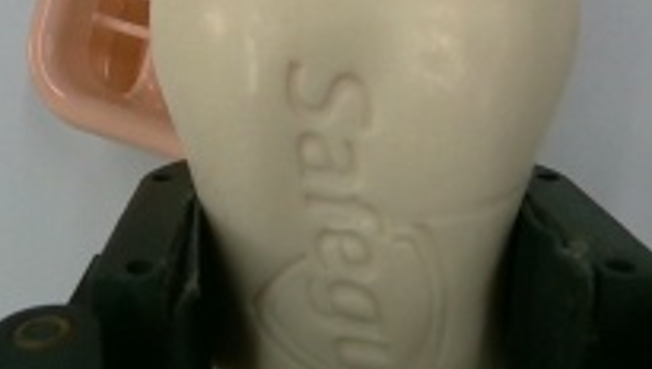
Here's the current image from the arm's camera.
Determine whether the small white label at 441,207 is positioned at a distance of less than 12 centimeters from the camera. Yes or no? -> Not in this picture.
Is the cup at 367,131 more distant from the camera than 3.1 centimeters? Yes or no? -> No cup in view.
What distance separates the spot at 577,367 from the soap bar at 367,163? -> ~3.1 centimeters.
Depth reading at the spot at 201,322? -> ~8.7 centimeters.
